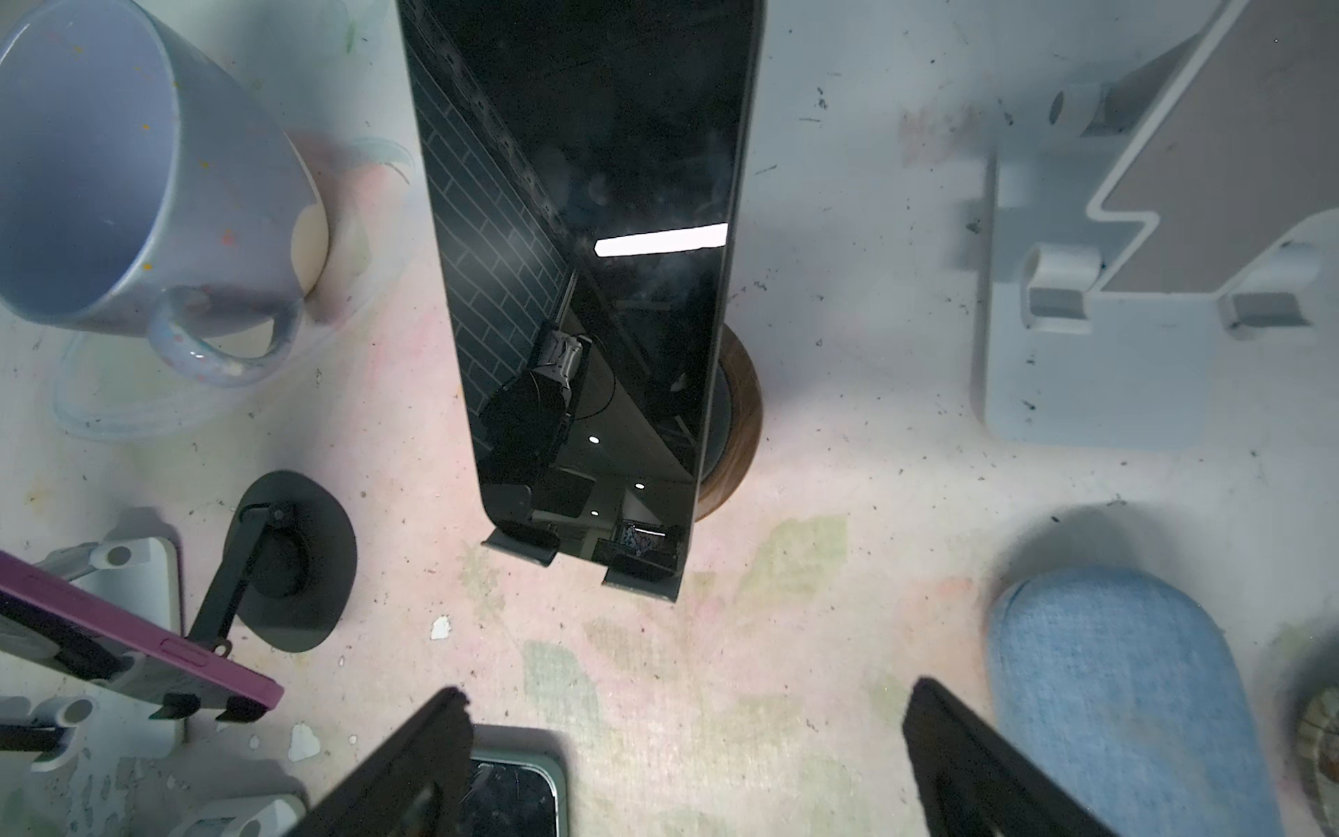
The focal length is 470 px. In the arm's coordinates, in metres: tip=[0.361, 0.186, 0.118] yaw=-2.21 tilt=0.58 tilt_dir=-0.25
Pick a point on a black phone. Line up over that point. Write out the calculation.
Black phone: at (602, 289)
Spot straight below the gripper: (737, 584)
Offset right in the image ≈ -0.018 m
Offset up in the image ≈ 0.083 m
Image right, in the arm's axes = (cos(yaw), sin(yaw)) = (cos(-2.21), sin(-2.21)) = (-0.597, -0.803)
Image up, in the arm's axes = (-sin(yaw), cos(yaw)) = (0.803, -0.597)
Move = offset right · image right + offset up · image up = -0.018 · (-0.597, -0.803) + 0.083 · (0.803, -0.597) = (0.077, -0.035) m
New position = tip + move = (0.361, 0.186) + (0.077, -0.035) = (0.438, 0.151) m
Distance to move = √(0.077² + (-0.035)²) = 0.085 m
Already lined up (within 0.02 m)? 0.085 ≥ 0.02, so no
